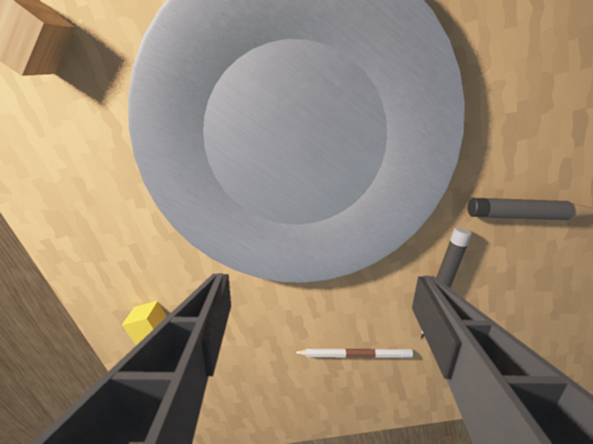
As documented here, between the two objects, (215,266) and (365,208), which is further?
(215,266)

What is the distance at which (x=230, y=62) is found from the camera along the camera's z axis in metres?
0.256

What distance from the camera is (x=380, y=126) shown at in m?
0.273

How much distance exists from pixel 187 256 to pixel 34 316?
1527 millimetres

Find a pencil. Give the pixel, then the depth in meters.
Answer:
[358,353], 0.372 meters

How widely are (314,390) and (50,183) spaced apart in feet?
1.146

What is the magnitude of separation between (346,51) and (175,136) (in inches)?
5.73

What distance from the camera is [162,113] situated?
10.46 inches

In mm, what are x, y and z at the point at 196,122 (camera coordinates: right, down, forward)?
(-80, -80, 274)

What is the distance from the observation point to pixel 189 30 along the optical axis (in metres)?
0.241

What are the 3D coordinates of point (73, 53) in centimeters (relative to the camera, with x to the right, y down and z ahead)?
(-16.8, -12.8, 26.0)

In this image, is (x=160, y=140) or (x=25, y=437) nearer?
(x=160, y=140)

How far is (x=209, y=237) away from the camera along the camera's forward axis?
1.013ft

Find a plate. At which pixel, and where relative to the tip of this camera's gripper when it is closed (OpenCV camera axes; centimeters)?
(296,129), offset (-0.9, -9.7, 16.0)

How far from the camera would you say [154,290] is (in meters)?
0.352

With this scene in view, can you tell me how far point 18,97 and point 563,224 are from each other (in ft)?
1.555

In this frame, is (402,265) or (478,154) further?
(402,265)

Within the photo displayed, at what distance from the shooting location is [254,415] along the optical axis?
0.430 metres

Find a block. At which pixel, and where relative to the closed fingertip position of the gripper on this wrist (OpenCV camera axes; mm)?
(32,37), offset (-182, -144, 110)

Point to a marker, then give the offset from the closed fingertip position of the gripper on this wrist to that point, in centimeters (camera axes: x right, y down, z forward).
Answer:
[453, 256], offset (13.3, 0.8, 19.5)

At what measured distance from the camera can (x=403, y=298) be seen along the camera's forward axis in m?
0.348
